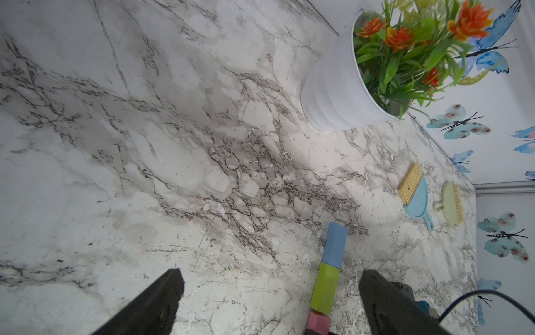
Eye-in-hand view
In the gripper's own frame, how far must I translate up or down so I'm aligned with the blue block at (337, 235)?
down 13.1cm
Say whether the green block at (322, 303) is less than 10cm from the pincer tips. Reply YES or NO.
NO
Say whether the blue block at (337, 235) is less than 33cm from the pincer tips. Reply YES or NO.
YES
